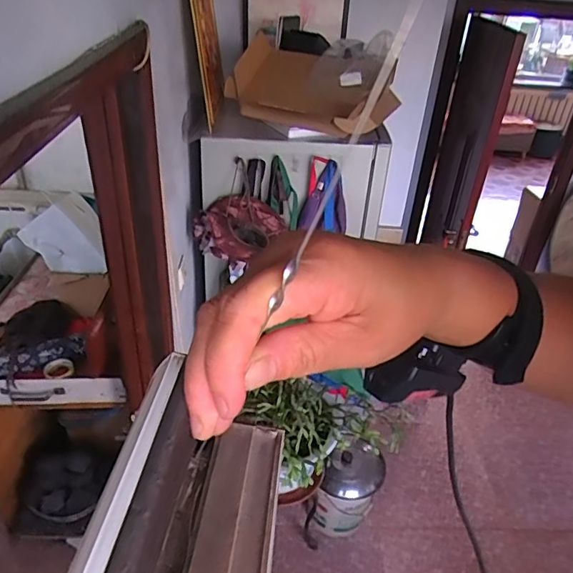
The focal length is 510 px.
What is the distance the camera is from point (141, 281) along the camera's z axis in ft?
3.955

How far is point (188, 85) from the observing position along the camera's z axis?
1500mm

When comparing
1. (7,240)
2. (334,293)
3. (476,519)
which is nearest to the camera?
(334,293)

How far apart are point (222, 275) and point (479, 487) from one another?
1.427 metres

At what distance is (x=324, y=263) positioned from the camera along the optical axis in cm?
18.2

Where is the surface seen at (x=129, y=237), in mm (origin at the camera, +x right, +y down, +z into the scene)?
(-356, -111, 1148)

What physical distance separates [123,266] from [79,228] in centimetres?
52.6

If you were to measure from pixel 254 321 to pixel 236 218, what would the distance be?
146.1cm

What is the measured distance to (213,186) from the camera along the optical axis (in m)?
1.605

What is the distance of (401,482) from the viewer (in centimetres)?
213.8

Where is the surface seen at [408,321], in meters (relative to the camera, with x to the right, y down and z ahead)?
(0.049, 0.014, 0.202)

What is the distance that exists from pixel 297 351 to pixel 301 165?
1410 millimetres

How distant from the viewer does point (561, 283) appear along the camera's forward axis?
316 millimetres

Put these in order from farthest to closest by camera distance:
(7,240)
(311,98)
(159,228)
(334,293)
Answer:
(7,240) > (311,98) > (159,228) > (334,293)

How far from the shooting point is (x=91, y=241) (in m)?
1.623

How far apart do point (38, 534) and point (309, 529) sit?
39.53 inches

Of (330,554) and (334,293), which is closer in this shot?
(334,293)

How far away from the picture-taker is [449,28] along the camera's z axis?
2.473m

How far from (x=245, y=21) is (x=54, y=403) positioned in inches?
62.19

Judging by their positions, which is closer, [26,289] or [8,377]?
[8,377]

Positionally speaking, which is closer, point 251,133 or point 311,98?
point 311,98

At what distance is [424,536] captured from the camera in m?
1.988

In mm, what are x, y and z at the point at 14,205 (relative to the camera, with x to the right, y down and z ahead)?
(-1325, -395, 2469)
